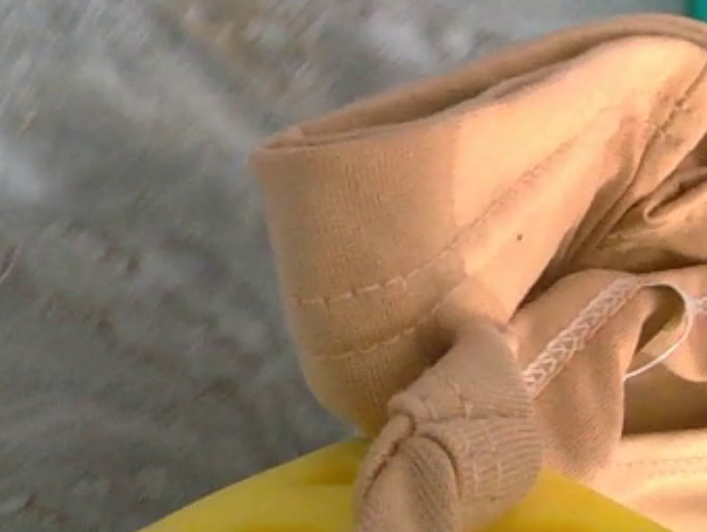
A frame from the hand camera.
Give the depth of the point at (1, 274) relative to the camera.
217 millimeters
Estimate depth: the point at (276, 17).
267 millimeters
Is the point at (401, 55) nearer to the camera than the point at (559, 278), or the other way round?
the point at (559, 278)
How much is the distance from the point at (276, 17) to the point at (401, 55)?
58 millimeters
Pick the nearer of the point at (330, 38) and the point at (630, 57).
the point at (630, 57)
